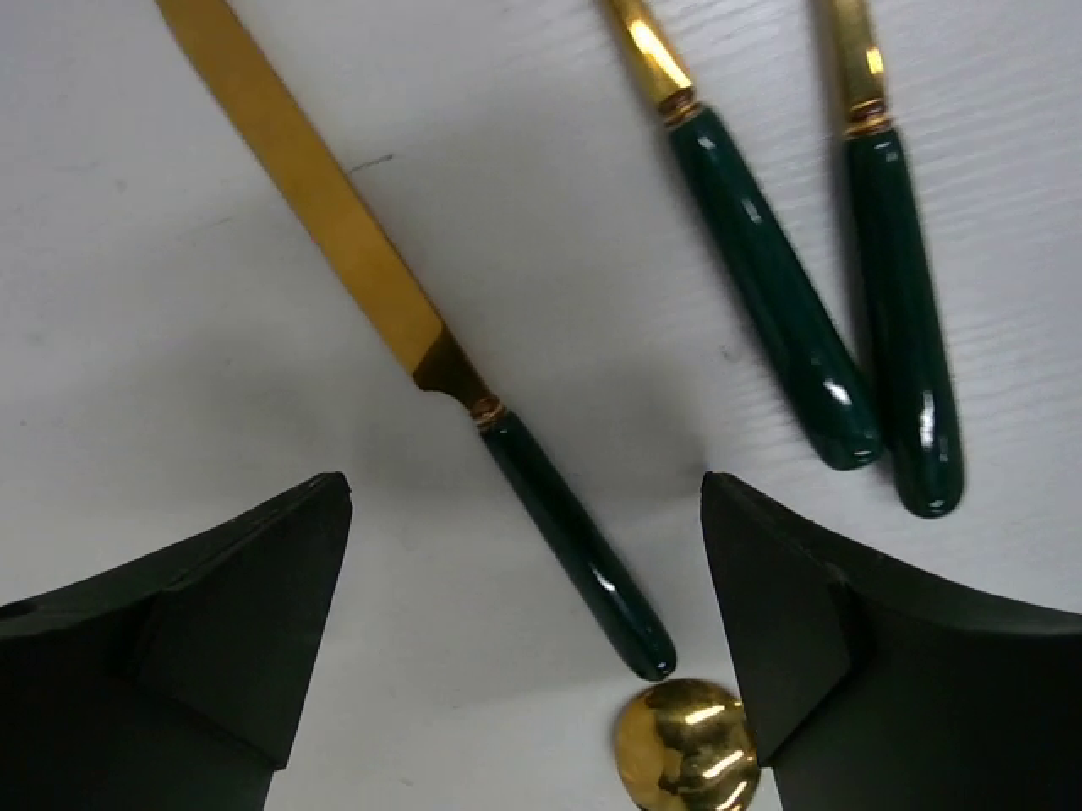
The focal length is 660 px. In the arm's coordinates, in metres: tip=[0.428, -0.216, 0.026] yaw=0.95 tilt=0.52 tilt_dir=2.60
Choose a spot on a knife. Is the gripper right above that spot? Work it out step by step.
Knife: pixel (230, 63)
Spot straight below the gripper: (519, 486)
Gap right in the image ≈ -0.051 m
Gap up in the image ≈ 0.087 m
Image right, in the arm's axes = (cos(yaw), sin(yaw)) = (cos(0.95), sin(0.95)) = (0.582, 0.813)
Image up, in the arm's axes = (-sin(yaw), cos(yaw)) = (-0.813, 0.582)
Move = gap right × image right + gap up × image up = -0.051 × (0.582, 0.813) + 0.087 × (-0.813, 0.582) = (-0.100, 0.009) m
Target = tip + move = (0.428, -0.216) + (-0.100, 0.009) = (0.328, -0.207) m
Distance to move = √((-0.100)² + 0.009²) = 0.100 m
Lined up (within 0.02 m)? 0.100 ≥ 0.02, so no
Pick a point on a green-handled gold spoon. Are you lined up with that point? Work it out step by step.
Green-handled gold spoon: pixel (918, 409)
Spot straight below the gripper: (519, 486)
Gap right in the image ≈ 0.082 m
Gap up in the image ≈ 0.022 m
Image right, in the arm's axes = (cos(yaw), sin(yaw)) = (cos(0.95), sin(0.95)) = (0.582, 0.813)
Image up, in the arm's axes = (-sin(yaw), cos(yaw)) = (-0.813, 0.582)
Move = gap right × image right + gap up × image up = 0.082 × (0.582, 0.813) + 0.022 × (-0.813, 0.582) = (0.030, 0.079) m
Target = tip + move = (0.428, -0.216) + (0.030, 0.079) = (0.458, -0.137) m
Distance to move = √(0.030² + 0.079²) = 0.085 m
Lined up (within 0.02 m)? 0.085 ≥ 0.02, so no
